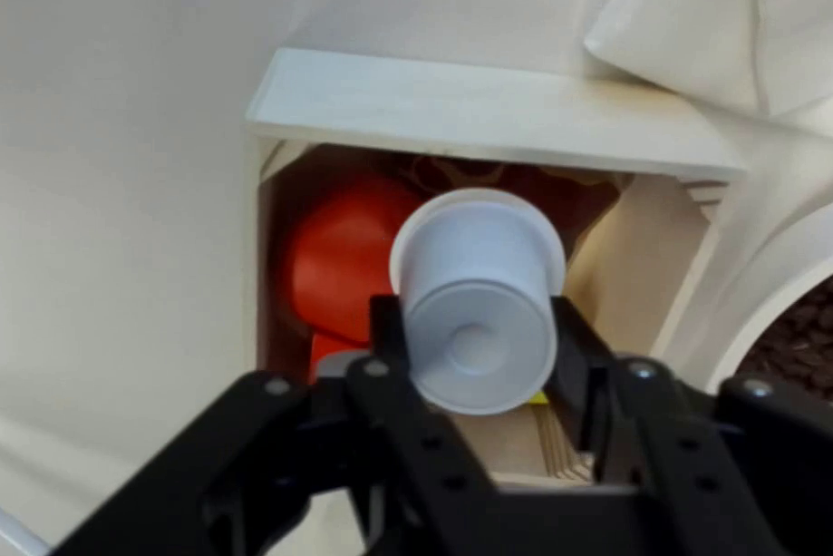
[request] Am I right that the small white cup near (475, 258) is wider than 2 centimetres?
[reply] Yep.
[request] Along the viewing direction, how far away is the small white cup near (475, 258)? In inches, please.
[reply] 6.2 inches.
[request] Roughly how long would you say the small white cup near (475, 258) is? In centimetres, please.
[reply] 6.1 centimetres.
